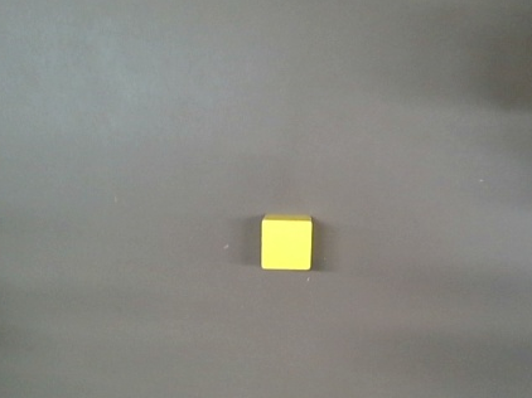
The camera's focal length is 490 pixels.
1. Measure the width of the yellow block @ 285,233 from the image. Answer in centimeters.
5.0 centimeters
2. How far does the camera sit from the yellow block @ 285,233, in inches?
19.1 inches
